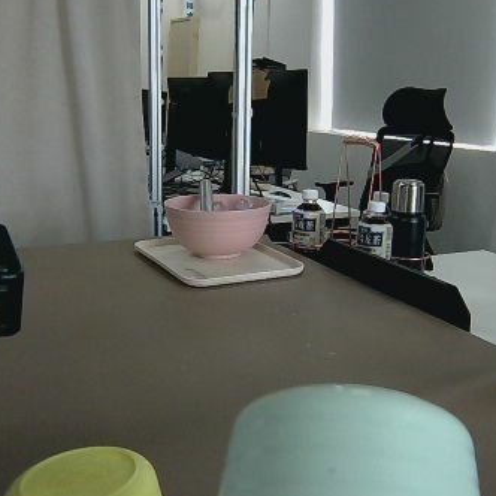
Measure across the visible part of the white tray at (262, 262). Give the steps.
Physical size ≈ 25.7 cm
Edges: (153, 260), (302, 270)
Size in the image = √((302 - 153)² + (270 - 260)²) = 149 px
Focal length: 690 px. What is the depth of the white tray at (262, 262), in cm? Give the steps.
Distance = focal length × physical size / size in the image = 690 × 25.7 / 149 = 119.0 cm
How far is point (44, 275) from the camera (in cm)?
113.4
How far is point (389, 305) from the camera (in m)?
1.008
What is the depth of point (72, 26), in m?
1.827
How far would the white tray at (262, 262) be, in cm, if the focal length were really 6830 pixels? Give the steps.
Distance = focal length × physical size / size in the image = 6830 × 25.7 / 149 = 1178.1 cm
